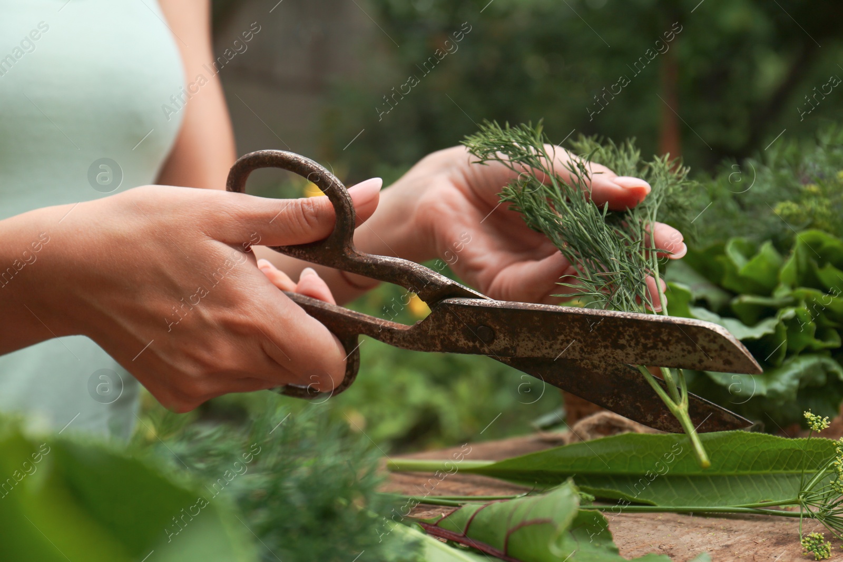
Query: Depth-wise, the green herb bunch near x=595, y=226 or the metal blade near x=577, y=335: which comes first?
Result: The metal blade
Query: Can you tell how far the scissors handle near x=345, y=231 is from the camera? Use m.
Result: 0.398 m
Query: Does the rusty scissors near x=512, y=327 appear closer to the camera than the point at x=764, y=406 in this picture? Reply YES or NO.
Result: YES
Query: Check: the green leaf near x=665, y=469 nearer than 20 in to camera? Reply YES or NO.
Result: YES
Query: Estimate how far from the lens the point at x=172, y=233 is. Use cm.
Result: 37.3 cm
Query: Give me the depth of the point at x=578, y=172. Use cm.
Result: 41.5 cm
